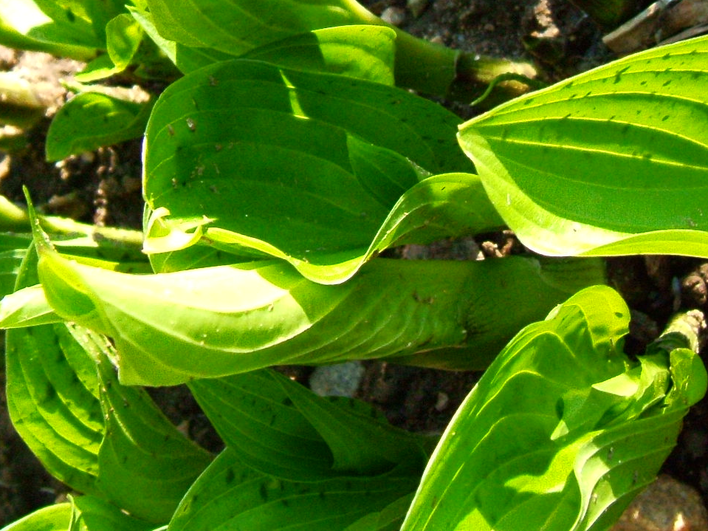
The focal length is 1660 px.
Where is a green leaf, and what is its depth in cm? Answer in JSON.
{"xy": [306, 311], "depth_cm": 36.9}
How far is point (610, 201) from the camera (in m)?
0.365
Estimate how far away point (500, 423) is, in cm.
36.8
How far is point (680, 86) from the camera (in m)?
0.363
